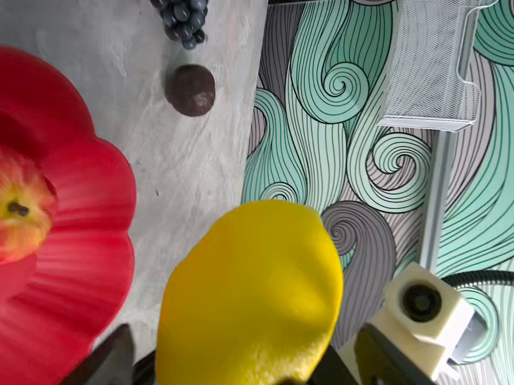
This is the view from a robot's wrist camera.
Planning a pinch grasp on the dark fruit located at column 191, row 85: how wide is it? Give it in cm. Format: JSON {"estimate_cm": 6.2}
